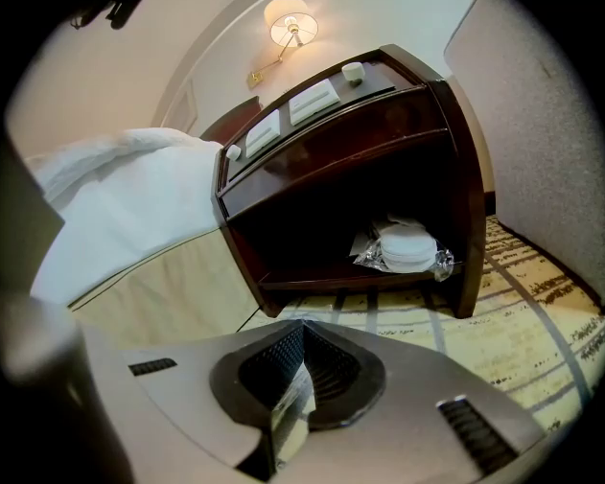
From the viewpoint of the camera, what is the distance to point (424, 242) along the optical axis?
0.586ft

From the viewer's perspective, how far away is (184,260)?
27.8cm

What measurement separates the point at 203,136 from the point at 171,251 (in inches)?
48.95

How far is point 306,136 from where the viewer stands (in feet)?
0.645

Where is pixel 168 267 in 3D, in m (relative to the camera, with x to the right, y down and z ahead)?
(-0.288, 0.053, 0.242)

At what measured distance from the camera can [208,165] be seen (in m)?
0.376

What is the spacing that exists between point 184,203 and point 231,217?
133mm

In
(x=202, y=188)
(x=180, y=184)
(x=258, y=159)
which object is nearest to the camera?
(x=258, y=159)

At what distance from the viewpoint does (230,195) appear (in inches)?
12.19

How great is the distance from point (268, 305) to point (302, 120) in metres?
0.438

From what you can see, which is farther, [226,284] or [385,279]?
[226,284]

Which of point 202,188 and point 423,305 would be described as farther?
point 202,188

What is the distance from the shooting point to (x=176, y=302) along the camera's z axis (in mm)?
239

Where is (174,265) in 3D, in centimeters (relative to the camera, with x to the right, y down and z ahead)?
(-28.2, 5.0, 25.4)

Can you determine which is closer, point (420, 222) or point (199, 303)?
point (420, 222)

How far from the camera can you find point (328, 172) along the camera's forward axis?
0.204 metres

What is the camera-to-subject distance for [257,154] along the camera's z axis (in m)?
0.257

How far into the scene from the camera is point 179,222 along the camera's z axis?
284 millimetres

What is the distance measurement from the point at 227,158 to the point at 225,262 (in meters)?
0.279

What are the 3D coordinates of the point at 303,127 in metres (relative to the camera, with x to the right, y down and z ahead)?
(0.002, -0.184, 0.201)

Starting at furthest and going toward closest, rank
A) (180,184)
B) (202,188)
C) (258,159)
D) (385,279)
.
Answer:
(202,188)
(180,184)
(258,159)
(385,279)

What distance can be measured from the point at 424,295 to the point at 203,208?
1.922ft
